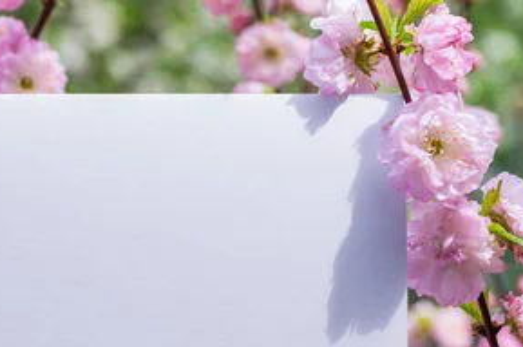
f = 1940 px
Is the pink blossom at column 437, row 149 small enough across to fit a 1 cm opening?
no
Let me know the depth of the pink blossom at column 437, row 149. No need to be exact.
I'd estimate 50 cm.
